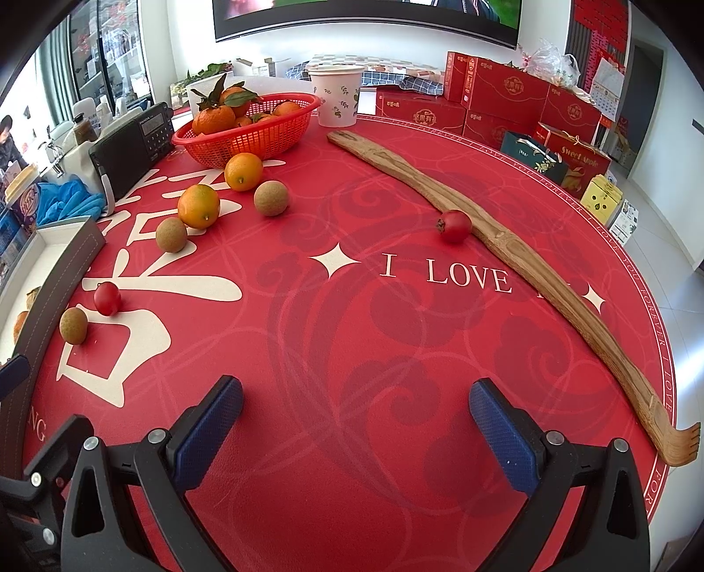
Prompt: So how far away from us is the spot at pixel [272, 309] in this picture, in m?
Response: 0.136m from the camera.

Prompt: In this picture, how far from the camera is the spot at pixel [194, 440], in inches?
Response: Roughly 2.6in from the viewpoint.

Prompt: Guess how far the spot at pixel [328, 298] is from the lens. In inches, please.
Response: About 5.5in.

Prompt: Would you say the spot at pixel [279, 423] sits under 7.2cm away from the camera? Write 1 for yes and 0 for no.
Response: 0

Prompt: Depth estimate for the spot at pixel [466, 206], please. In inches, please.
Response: I'd estimate 7.1in.

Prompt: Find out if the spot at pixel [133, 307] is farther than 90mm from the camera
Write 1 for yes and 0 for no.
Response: 1

